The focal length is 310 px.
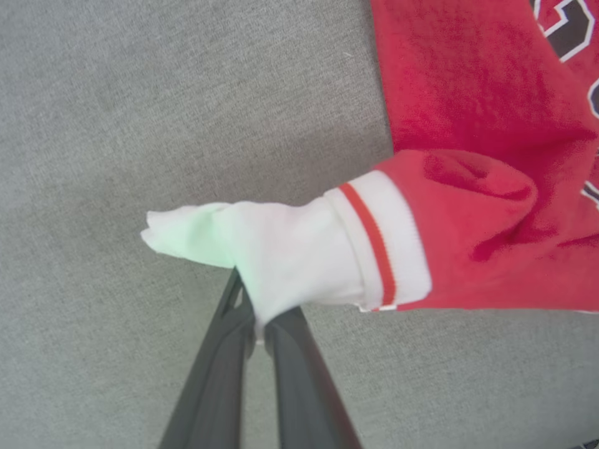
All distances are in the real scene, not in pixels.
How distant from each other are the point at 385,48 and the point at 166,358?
0.707ft

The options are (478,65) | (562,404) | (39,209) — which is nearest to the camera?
(478,65)

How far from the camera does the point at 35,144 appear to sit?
16.5 cm

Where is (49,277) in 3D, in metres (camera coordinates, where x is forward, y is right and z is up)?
(0.176, -0.160, -0.034)

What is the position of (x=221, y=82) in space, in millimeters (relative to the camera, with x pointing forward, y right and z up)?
(162, -43, 79)

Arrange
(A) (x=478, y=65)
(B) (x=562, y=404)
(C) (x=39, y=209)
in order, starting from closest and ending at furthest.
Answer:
(A) (x=478, y=65) < (C) (x=39, y=209) < (B) (x=562, y=404)

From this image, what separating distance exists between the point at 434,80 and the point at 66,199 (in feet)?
0.71

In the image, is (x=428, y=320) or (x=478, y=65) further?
(x=428, y=320)

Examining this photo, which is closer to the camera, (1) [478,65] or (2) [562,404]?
(1) [478,65]

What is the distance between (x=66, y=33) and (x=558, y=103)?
263 millimetres

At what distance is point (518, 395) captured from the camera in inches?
7.62

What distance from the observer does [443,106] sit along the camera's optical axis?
15.5cm

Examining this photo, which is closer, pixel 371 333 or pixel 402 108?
pixel 402 108

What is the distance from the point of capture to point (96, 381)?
19.0 cm

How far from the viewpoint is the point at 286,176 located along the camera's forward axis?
0.549ft

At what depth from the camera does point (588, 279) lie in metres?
0.15

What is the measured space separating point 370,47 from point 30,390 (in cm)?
31.7

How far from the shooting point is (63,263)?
174 mm

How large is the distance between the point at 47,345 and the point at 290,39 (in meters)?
0.25

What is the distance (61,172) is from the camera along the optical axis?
6.56 inches

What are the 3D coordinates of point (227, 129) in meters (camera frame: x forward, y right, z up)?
(0.165, -0.040, 0.053)

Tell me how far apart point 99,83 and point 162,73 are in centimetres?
4.0

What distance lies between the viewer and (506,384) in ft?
0.63
